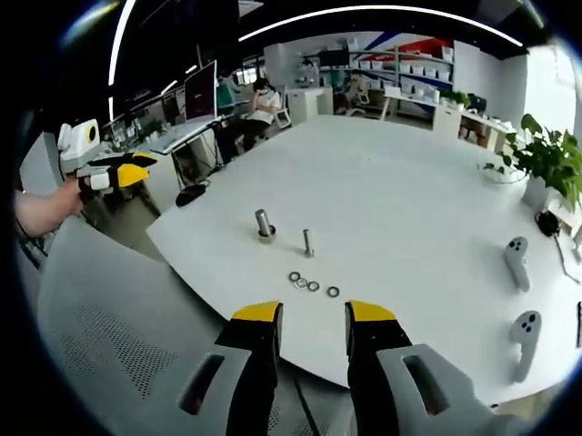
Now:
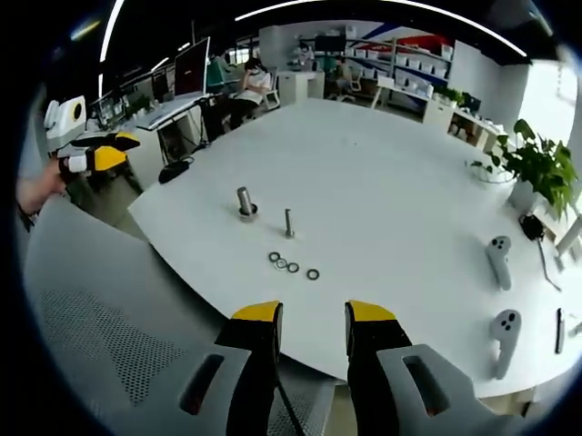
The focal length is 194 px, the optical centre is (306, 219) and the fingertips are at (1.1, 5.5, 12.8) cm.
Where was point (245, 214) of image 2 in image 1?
[263, 236]
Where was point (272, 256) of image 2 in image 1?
[292, 276]
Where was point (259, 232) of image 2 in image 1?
[278, 252]
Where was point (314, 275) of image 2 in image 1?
[334, 292]
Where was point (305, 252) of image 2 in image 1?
[325, 271]
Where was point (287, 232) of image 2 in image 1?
[307, 252]
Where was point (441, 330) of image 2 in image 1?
[456, 338]
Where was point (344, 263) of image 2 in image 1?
[363, 279]
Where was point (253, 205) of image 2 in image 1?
[271, 227]
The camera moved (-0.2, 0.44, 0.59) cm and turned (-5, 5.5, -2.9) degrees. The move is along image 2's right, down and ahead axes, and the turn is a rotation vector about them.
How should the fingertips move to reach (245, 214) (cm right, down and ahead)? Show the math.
In image 1: (263, 236)
Lens distortion: small
Corrected for the turn = (263, 236) rotated by (5, -5.5, 2.9) degrees = (243, 217)
Disparity in y = 217 − 214 = 3 px, too small to triangulate
Depth ≈ 34.4 cm
Right of the camera ≈ -11.2 cm
Down from the camera ≈ -0.9 cm
Offset = (right, down, depth) − fingertips = (-11.2, -0.9, 34.4) − (1.1, 5.5, 12.8) = (-12.3, -6.4, 21.6) cm
Is that point where the fingertips would close? no
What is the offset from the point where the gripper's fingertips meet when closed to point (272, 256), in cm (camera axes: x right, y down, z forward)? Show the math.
In image 1: (292, 276)
Lens distortion: small
Corrected for the turn = (292, 276) rotated by (5, -5.5, 2.9) degrees = (271, 257)
Disparity in x = 271 − 272 = -1 px, too small to triangulate
Depth ≈ 30.2 cm
Right of the camera ≈ -5.4 cm
Down from the camera ≈ 5.9 cm
Offset = (right, down, depth) − fingertips = (-5.4, 5.9, 30.2) − (1.1, 5.5, 12.8) = (-6.5, 0.4, 17.4) cm
Is that point where the fingertips would close? no
